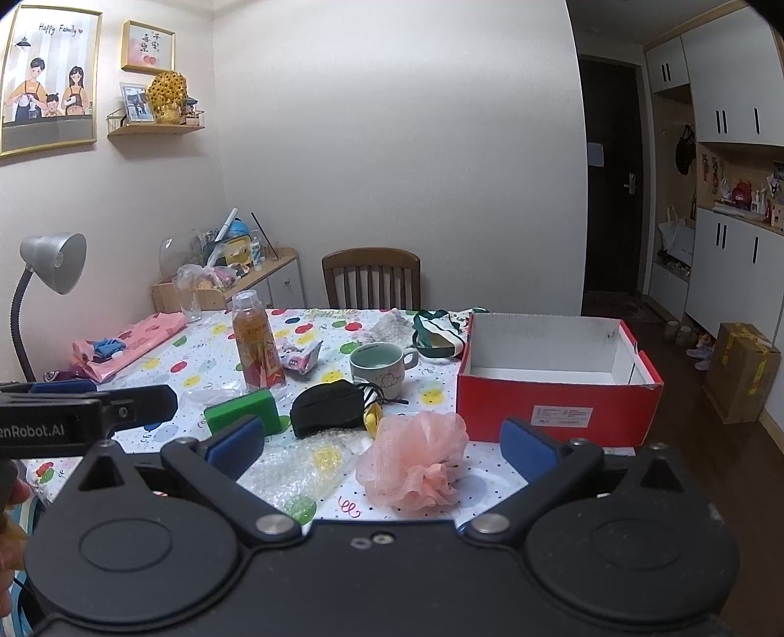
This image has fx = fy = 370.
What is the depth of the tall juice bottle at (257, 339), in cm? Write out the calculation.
True size ≈ 6.6 cm
Edges: (236, 345), (273, 335)
Apparent size = √((273 - 236)² + (345 - 335)²) = 38 px
Distance = focal length × true size / apparent size = 370 × 6.6 / 38 = 64.3 cm
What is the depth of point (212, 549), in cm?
4.5
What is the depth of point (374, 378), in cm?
55.2
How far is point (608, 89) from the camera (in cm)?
211.4
